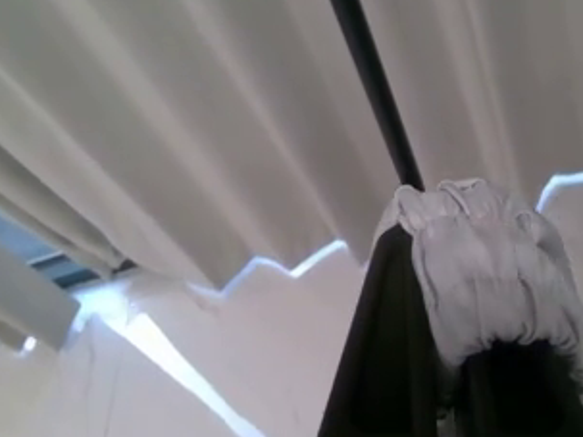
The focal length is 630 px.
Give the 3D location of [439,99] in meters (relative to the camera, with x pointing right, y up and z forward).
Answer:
(0.300, 0.240, 1.248)

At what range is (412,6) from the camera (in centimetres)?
110.1

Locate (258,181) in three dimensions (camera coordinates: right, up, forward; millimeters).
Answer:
(-68, 79, 1424)

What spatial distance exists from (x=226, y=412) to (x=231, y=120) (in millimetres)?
656

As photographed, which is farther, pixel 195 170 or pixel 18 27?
pixel 195 170

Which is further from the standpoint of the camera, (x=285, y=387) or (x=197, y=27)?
(x=285, y=387)

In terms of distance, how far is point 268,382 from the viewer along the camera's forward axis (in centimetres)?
144.3

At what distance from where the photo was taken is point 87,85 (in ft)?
4.092

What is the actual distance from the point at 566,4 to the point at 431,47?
252 mm

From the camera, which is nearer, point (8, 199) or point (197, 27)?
point (197, 27)

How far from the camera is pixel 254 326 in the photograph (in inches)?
61.38

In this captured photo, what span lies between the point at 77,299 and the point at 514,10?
1401 mm

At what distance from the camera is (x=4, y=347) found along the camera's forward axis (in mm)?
1862

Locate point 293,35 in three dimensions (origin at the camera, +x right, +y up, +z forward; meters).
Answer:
(0.008, 0.331, 1.166)

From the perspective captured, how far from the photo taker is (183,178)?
4.743 ft

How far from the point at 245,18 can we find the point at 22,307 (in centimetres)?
102.2

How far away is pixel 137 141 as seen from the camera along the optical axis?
1.351m

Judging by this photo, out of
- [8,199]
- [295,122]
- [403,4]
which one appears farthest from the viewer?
[8,199]

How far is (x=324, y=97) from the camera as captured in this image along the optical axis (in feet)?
4.159

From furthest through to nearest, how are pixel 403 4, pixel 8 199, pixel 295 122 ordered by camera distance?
1. pixel 8 199
2. pixel 295 122
3. pixel 403 4

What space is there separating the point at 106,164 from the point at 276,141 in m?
0.357

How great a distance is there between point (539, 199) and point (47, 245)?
127.3 cm

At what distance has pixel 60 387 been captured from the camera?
66.54 inches
